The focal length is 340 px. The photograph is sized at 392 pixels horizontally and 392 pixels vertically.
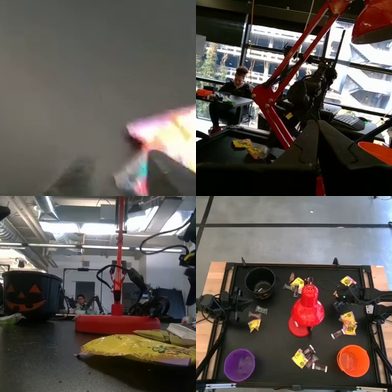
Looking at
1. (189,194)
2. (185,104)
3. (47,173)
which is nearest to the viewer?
(189,194)

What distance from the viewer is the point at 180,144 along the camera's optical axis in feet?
0.570

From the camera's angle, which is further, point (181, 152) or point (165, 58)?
point (165, 58)

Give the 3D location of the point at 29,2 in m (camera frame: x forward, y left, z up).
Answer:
(0.201, 0.040, 0.056)

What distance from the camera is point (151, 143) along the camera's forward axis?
0.575 feet

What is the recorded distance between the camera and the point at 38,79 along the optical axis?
18.5cm

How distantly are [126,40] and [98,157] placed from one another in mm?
71

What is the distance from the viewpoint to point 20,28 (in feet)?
0.639

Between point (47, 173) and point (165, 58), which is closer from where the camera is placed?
point (47, 173)

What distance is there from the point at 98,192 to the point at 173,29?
10.5cm

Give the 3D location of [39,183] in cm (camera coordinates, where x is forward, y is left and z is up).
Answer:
(16.7, 3.0, -4.3)

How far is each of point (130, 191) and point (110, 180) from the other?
0.012 meters

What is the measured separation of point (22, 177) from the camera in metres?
0.167

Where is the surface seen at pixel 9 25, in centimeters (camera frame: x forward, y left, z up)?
(19.5, 5.1, 4.1)

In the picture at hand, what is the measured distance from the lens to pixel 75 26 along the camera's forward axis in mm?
199

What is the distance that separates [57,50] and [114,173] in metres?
0.075

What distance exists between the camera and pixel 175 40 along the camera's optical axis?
0.203m

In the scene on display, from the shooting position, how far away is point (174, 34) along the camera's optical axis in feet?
0.670

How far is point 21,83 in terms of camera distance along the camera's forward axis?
0.602ft

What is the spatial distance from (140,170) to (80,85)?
0.182 feet

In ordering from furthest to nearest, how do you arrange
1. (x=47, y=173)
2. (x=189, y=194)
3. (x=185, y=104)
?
(x=185, y=104) > (x=47, y=173) > (x=189, y=194)
